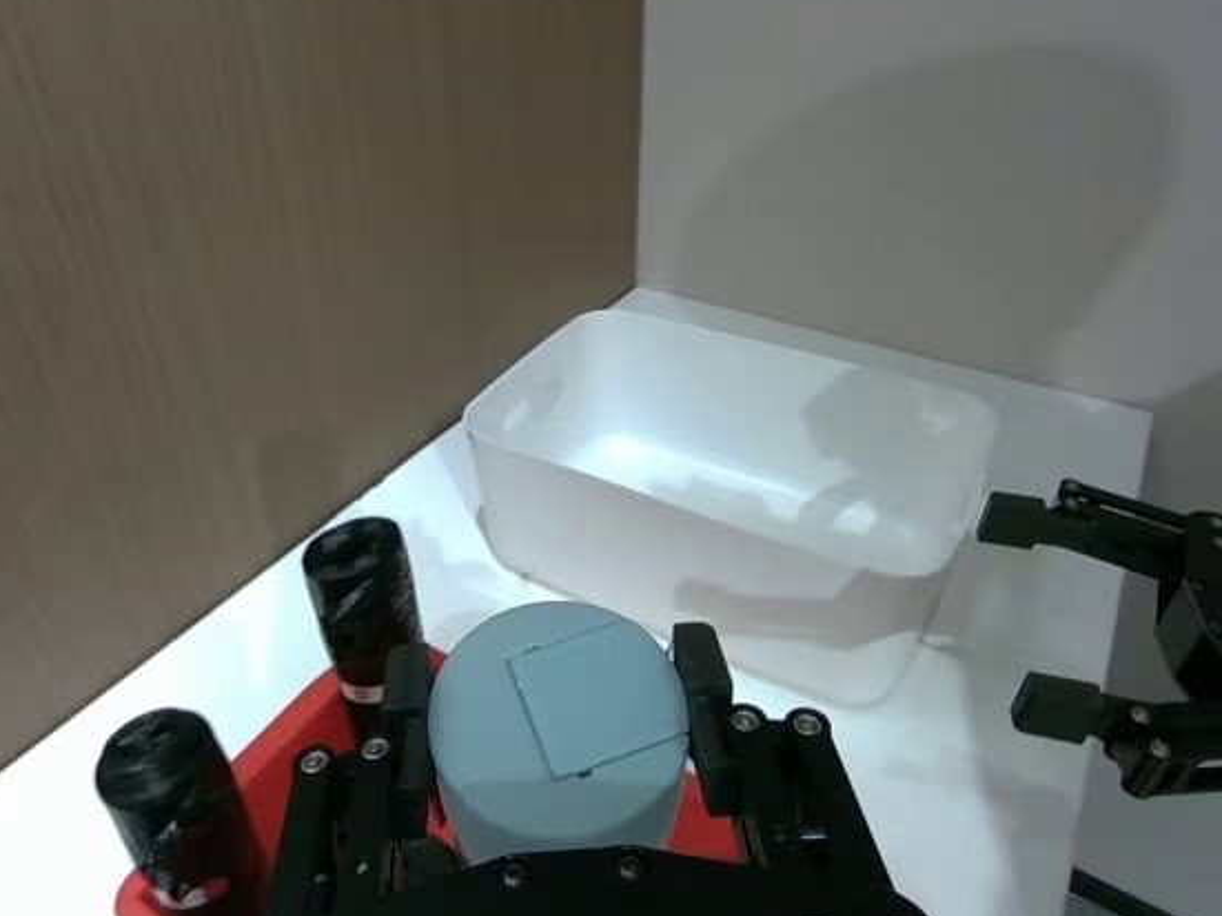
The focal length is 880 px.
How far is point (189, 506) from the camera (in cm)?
55.1
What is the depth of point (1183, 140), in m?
0.638
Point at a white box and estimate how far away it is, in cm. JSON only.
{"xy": [768, 493], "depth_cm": 66.0}
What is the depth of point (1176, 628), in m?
0.265
